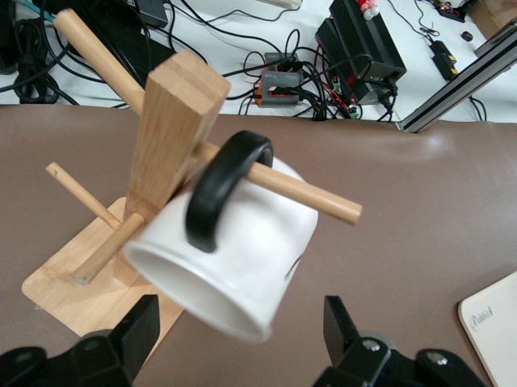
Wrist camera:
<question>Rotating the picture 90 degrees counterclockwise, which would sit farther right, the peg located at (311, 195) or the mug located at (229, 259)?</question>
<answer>the mug</answer>
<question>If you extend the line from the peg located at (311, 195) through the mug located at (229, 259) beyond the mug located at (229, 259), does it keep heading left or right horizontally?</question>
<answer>left</answer>
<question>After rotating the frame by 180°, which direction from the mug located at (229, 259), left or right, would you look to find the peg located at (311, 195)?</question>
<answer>left</answer>
